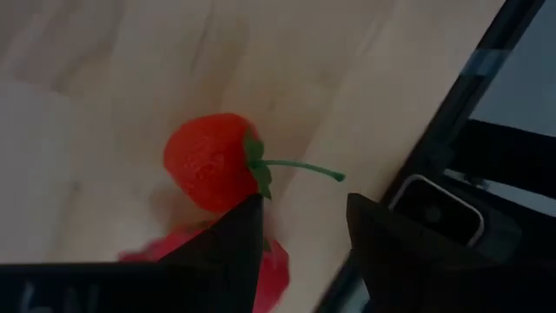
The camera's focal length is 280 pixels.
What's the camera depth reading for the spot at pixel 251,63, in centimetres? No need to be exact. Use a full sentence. The camera is separated from the spot at pixel 251,63 by 12 centimetres.
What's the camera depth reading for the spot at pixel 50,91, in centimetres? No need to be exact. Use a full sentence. The camera is separated from the spot at pixel 50,91 by 11 centimetres.
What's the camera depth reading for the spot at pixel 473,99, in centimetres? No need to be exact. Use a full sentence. The camera is separated from the spot at pixel 473,99 by 15 centimetres.
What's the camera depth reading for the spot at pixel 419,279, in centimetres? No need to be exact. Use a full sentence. The camera is separated from the spot at pixel 419,279 by 6 centimetres.
